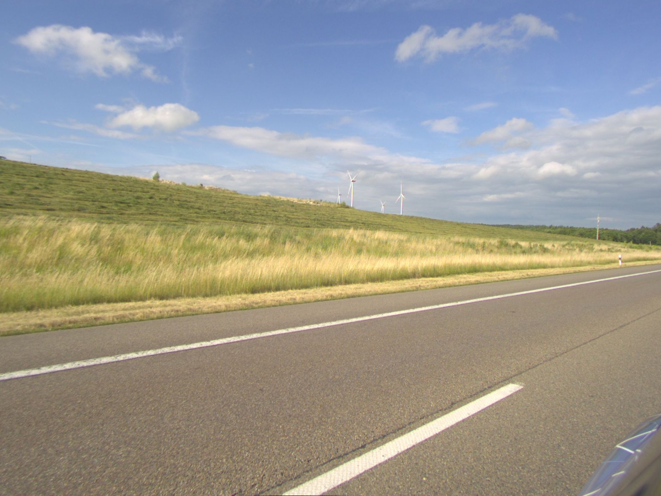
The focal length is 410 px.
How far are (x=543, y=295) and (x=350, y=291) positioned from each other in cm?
596

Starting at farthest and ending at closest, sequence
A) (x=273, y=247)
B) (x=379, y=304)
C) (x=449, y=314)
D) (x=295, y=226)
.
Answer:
(x=295, y=226) → (x=273, y=247) → (x=379, y=304) → (x=449, y=314)

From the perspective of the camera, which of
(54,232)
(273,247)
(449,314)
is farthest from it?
(273,247)

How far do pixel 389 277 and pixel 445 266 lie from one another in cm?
510

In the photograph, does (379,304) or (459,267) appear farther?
(459,267)

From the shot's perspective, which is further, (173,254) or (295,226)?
(295,226)

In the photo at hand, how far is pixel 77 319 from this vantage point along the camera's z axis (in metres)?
7.83

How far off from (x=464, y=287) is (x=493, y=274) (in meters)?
8.16

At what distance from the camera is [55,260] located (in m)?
16.0

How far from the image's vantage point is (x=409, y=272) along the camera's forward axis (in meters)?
20.3

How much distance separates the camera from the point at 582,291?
48.2ft

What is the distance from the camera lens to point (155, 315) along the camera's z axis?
8.54 m

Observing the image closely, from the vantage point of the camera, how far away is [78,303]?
10.1 metres

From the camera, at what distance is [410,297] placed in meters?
12.4

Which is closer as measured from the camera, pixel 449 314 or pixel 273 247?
pixel 449 314

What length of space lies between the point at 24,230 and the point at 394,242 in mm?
30986

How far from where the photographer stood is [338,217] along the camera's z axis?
2611 inches

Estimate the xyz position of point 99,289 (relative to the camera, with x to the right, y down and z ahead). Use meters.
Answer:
(-6.29, 1.08, 10.74)

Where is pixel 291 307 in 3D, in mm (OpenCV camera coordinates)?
(-970, 1431, 10179)

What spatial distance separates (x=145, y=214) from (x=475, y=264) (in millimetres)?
27455

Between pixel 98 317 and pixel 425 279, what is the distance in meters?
14.6

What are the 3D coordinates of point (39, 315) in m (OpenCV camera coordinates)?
(-6.50, 1.45, 8.71)

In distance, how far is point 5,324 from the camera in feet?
23.9
